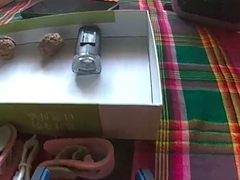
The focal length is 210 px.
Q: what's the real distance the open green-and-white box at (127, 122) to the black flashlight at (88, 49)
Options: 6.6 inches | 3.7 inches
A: 3.7 inches
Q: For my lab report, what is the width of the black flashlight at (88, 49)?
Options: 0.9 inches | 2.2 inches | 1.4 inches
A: 0.9 inches
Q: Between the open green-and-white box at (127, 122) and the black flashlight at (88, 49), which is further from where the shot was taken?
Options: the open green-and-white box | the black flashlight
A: the black flashlight
